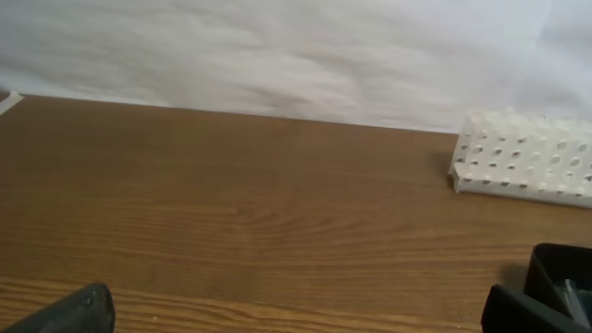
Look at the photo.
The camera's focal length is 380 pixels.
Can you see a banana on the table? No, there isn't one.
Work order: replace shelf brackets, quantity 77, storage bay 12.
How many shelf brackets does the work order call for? 77 brackets
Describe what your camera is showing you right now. I'm looking across a brown wooden tabletop with a white sheet behind it. On the right there is a white perforated object, with a black container-like item nearer to me. The dark tips of my gripper show at the lower left and lower right.
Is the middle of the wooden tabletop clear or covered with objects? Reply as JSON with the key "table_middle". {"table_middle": "clear"}
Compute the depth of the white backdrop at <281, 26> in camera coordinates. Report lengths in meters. 0.555 m
